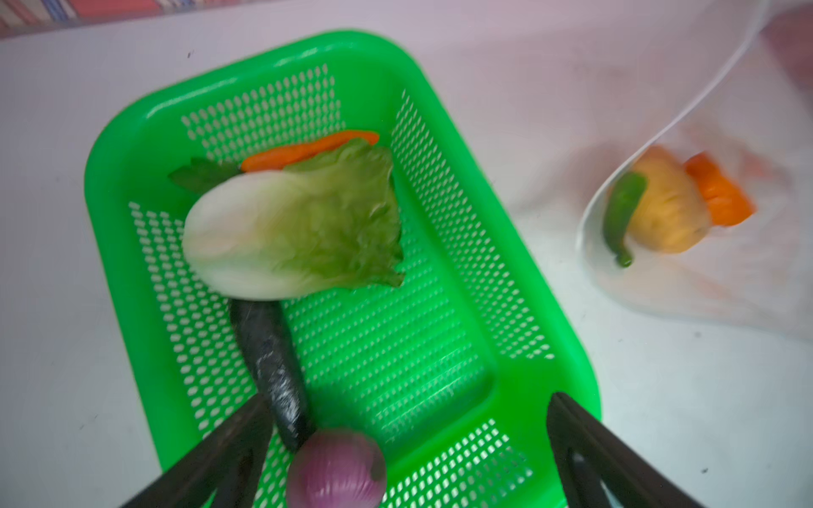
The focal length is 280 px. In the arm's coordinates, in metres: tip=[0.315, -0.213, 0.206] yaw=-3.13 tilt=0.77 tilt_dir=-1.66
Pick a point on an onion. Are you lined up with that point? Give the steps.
Onion: at (337, 471)
Going straight down, the gripper lands at: (387, 366)
Gap right in the picture ≈ -0.037 m
Gap up in the picture ≈ -0.062 m
Picture right, in the arm's axes = (cos(yaw), sin(yaw)) = (cos(-3.13), sin(-3.13)) = (-1.000, -0.012)
Picture up, in the arm's axes = (-sin(yaw), cos(yaw)) = (0.012, -1.000)
Move = gap right * picture right + gap up * picture up = -0.037 * (-1.000, -0.012) + (-0.062) * (0.012, -1.000) = (0.036, 0.062) m
Goal = tip + move = (0.315, -0.213) + (0.036, 0.062) = (0.351, -0.151) m
Distance to move = sqrt(0.036^2 + 0.062^2) = 0.072 m
Lined up (within 0.02 m)? 0.072 >= 0.02, so no
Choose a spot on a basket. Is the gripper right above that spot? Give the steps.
Basket: at (436, 362)
Going straight down, the gripper lands at: (387, 366)
Gap right in the picture ≈ 0.048 m
Gap up in the picture ≈ 0.002 m
Picture right, in the arm's axes = (cos(yaw), sin(yaw)) = (cos(-3.13), sin(-3.13)) = (-1.000, -0.012)
Picture up, in the arm's axes = (-sin(yaw), cos(yaw)) = (0.012, -1.000)
Move = gap right * picture right + gap up * picture up = 0.048 * (-1.000, -0.012) + 0.002 * (0.012, -1.000) = (-0.048, -0.003) m
Goal = tip + move = (0.315, -0.213) + (-0.048, -0.003) = (0.267, -0.216) m
Distance to move = sqrt((-0.048)^2 + (-0.003)^2) = 0.048 m
Lined up (within 0.02 m)? 0.048 >= 0.02, so no
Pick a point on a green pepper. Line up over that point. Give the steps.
Green pepper: at (631, 186)
Going straight down, the gripper lands at: (387, 366)
Gap right in the picture ≈ 0.221 m
Gap up in the picture ≈ 0.149 m
Picture right, in the arm's axes = (cos(yaw), sin(yaw)) = (cos(-3.13), sin(-3.13)) = (-1.000, -0.012)
Picture up, in the arm's axes = (-sin(yaw), cos(yaw)) = (0.012, -1.000)
Move = gap right * picture right + gap up * picture up = 0.221 * (-1.000, -0.012) + 0.149 * (0.012, -1.000) = (-0.219, -0.152) m
Goal = tip + move = (0.315, -0.213) + (-0.219, -0.152) = (0.096, -0.365) m
Distance to move = sqrt((-0.219)^2 + (-0.152)^2) = 0.267 m
Lined up to begin with (within 0.02 m)? 0.267 >= 0.02, so no
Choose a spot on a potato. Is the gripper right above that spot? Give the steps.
Potato: at (670, 223)
Going straight down, the gripper lands at: (387, 366)
Gap right in the picture ≈ 0.246 m
Gap up in the picture ≈ 0.113 m
Picture right, in the arm's axes = (cos(yaw), sin(yaw)) = (cos(-3.13), sin(-3.13)) = (-1.000, -0.012)
Picture up, in the arm's axes = (-sin(yaw), cos(yaw)) = (0.012, -1.000)
Move = gap right * picture right + gap up * picture up = 0.246 * (-1.000, -0.012) + 0.113 * (0.012, -1.000) = (-0.245, -0.116) m
Goal = tip + move = (0.315, -0.213) + (-0.245, -0.116) = (0.070, -0.329) m
Distance to move = sqrt((-0.245)^2 + (-0.116)^2) = 0.271 m
Lined up (within 0.02 m)? 0.271 >= 0.02, so no
